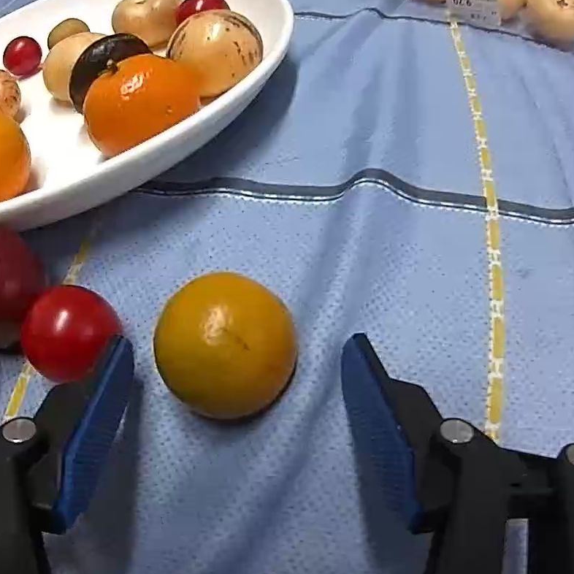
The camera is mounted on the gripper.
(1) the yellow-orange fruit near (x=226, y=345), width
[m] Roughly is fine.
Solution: Somewhere near 0.04 m.
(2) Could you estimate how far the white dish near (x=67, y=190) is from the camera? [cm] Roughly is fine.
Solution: Close to 14 cm.
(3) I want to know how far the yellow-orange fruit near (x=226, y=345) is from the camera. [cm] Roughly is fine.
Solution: Roughly 10 cm.
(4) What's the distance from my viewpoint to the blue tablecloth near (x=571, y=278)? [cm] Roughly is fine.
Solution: The blue tablecloth near (x=571, y=278) sits about 13 cm away.
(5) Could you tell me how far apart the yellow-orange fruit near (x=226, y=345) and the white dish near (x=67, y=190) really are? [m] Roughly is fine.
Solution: roughly 0.07 m
